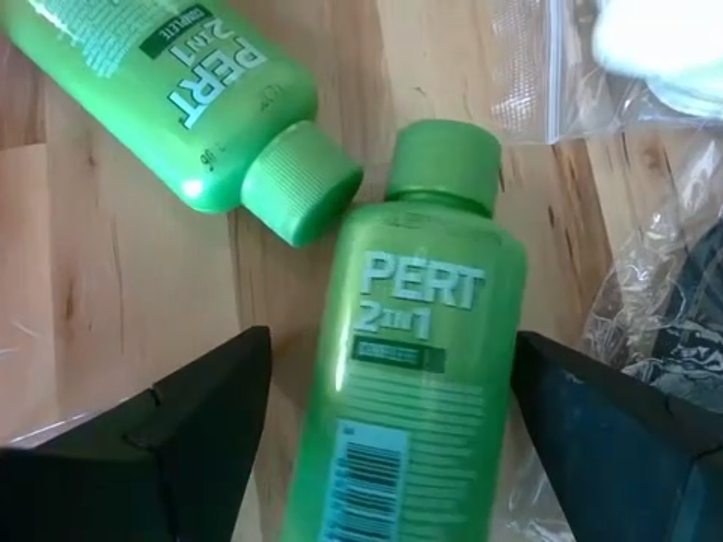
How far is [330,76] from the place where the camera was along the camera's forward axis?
11.0cm

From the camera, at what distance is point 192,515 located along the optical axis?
0.066 metres

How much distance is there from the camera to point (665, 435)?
64 mm

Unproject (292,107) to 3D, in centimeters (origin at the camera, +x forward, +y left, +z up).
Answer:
(9.1, 1.3, 3.1)

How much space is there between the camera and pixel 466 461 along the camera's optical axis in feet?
0.254

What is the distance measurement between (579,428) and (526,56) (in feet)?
0.259

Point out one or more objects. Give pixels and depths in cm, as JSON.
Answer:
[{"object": "bottle marked PERT", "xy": [416, 362], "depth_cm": 7.8}]

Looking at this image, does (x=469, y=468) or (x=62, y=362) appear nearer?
(x=469, y=468)

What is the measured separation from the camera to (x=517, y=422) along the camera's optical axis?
9.9cm

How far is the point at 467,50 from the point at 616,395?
0.259ft

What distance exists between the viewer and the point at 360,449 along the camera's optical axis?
0.253ft

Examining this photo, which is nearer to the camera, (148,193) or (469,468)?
(469,468)

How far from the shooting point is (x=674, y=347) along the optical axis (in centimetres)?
9.4

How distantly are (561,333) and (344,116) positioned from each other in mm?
66

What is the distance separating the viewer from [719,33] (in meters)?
0.096

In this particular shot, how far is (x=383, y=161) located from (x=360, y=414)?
0.056 meters

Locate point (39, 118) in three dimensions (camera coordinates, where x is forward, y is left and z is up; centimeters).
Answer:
(10.9, 7.4, 3.5)
